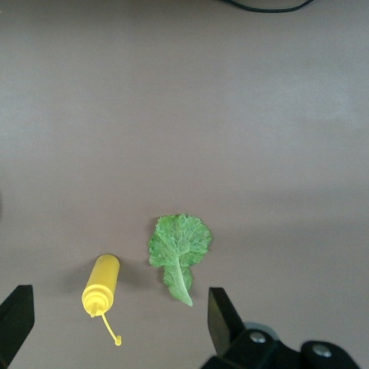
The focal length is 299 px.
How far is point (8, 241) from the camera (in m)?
0.574
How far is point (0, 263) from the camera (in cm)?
58.0
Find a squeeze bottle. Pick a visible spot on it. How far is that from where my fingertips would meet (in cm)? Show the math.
Where the fingertips would meet: pixel (123, 294), depth ~ 16.4 cm
Squeeze bottle: pixel (100, 286), depth ~ 44.3 cm
Forward = object depth - fingertip depth = 44.3 - 16.4 = 27.9 cm
Right of the fingertips ~ -5.3 cm
Down from the fingertips ~ 9.0 cm
Distance = sqrt(forward**2 + right**2 + down**2) = sqrt(27.9**2 + (-5.3)**2 + 9.0**2) = 29.8 cm
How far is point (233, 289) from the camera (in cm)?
58.6
